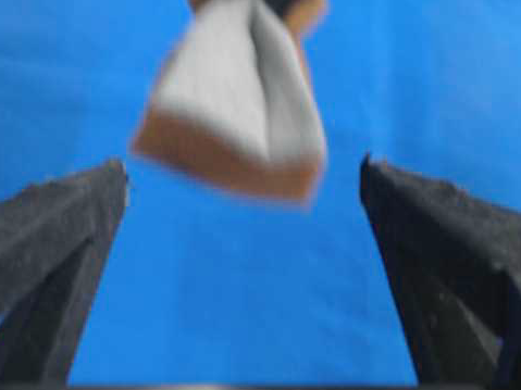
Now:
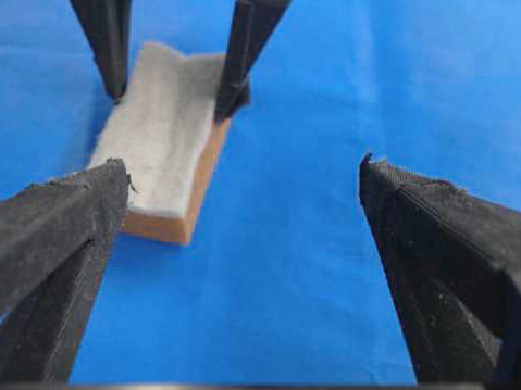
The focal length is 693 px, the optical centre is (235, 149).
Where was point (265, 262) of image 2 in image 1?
[266, 314]
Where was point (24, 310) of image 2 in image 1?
on the gripper
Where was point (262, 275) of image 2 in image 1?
[262, 329]
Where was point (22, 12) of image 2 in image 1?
[12, 18]
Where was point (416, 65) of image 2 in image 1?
[433, 93]
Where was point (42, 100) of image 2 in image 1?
[32, 121]
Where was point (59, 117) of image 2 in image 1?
[49, 142]
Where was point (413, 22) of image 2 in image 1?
[433, 43]
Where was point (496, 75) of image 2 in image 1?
[518, 107]
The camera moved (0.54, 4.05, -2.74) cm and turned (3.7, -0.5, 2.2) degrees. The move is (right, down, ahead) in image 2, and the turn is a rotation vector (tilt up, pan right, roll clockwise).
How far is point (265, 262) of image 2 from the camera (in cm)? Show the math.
In image 1: (266, 314)
Lens distortion: small
With the camera's turn undone = (266, 314) rotated by (-3.7, 0.5, -2.2) degrees = (280, 361)
Disparity in y = 361 − 262 = 99 px
Pixels from centre = 361 − 149 = 212 px
Depth = (focal length × move down − pixels from centre × move ahead) ÷ disparity = (693 × 4.05 − 212 × (-2.74)) ÷ 99 = (2806.65 − (-580.88)) ÷ 99 = 3387.53 ÷ 99 = 34.2 cm
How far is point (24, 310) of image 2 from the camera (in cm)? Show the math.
In image 1: it moves with the camera, so can't triangulate
Depth ≈ 13.3 cm
